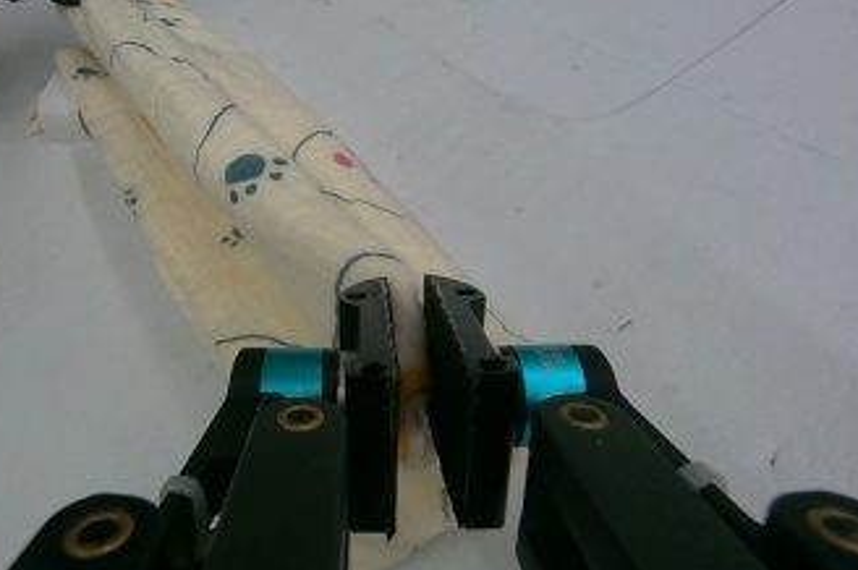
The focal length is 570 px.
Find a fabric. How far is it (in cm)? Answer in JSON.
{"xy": [273, 220], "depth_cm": 15.0}
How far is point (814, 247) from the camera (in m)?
0.142
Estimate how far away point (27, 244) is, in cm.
24.4
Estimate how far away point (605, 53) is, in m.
0.200
